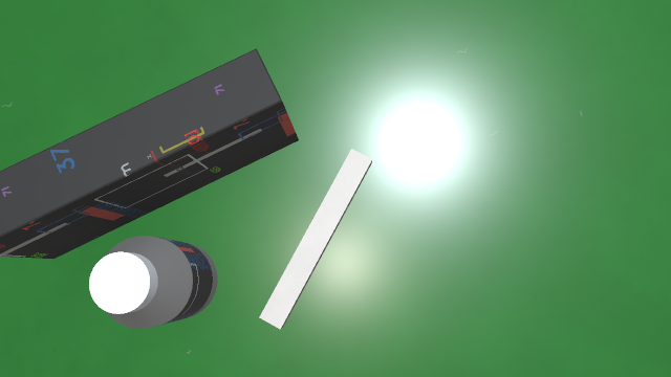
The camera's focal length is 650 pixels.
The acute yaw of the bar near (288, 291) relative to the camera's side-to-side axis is 62°.
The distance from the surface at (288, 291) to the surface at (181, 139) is 13 cm.
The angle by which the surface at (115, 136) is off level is 0°.
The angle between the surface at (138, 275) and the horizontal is 0°.
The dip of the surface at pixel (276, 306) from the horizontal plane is 0°.
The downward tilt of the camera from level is 82°.
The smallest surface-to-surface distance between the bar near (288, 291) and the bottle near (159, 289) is 3 cm.
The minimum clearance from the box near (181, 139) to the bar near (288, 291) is 4 cm.
